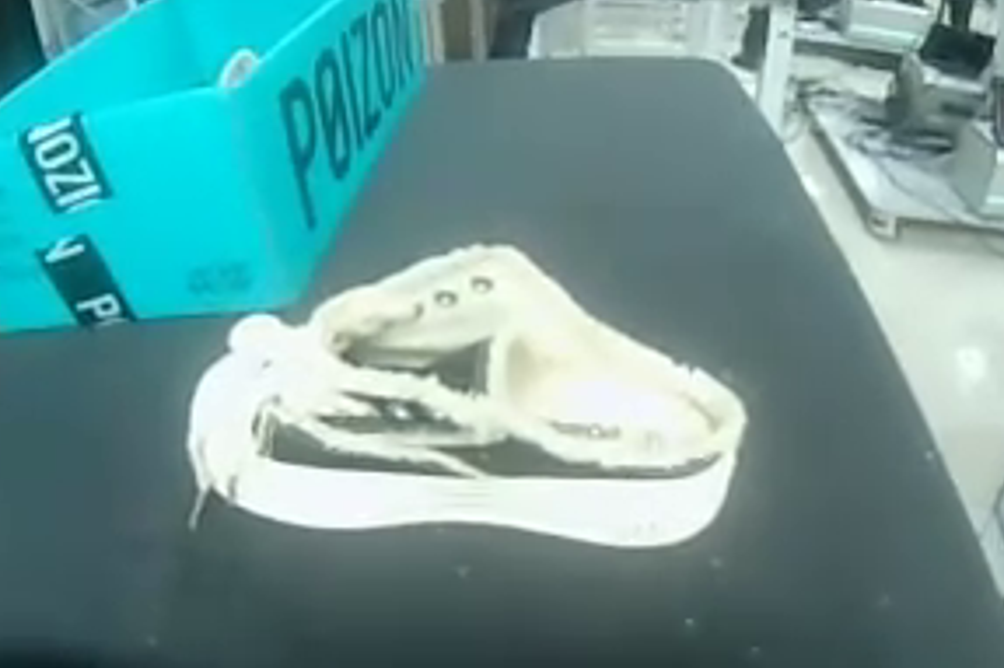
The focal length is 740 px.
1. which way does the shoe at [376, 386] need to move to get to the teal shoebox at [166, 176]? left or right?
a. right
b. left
b.
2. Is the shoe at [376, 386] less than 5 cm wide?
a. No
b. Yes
a.
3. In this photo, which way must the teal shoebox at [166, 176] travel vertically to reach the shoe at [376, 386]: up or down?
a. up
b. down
b.
